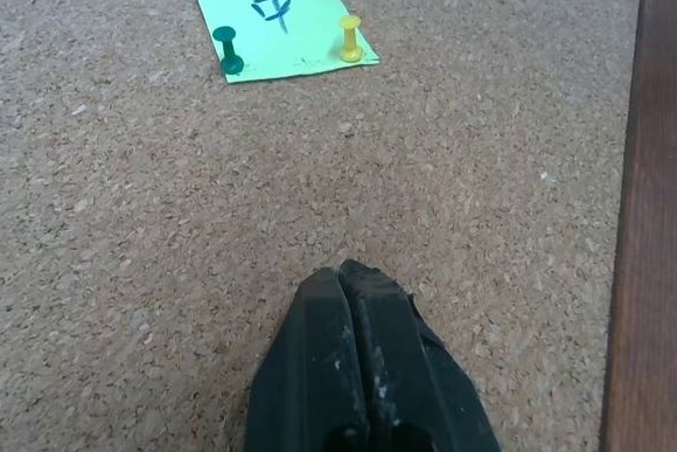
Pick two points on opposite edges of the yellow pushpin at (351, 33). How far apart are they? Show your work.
Physical size ≈ 1.4 cm
Edge pixels: (351, 15), (351, 62)
Apparent size = 62 − 15 = 47 px
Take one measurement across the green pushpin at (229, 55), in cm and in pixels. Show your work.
Physical size ≈ 1.4 cm
Edge pixels: (222, 27), (234, 74)
Apparent size = √((234 − 222)² + (74 − 27)²) = 49 px
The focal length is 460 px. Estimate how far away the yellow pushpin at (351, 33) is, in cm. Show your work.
Depth = focal length × physical size / apparent size = 460 × 1.4 / 47 = 13.7 cm
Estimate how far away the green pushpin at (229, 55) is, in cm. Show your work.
Depth = focal length × physical size / apparent size = 460 × 1.4 / 49 = 13.1 cm
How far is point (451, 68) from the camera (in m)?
0.152
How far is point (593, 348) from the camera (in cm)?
10.0
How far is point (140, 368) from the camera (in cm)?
9.2
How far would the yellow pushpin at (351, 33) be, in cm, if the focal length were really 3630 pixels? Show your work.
Depth = focal length × physical size / apparent size = 3630 × 1.4 / 47 = 108.1 cm
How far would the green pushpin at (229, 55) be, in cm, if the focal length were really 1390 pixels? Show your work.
Depth = focal length × physical size / apparent size = 1390 × 1.4 / 49 = 39.7 cm
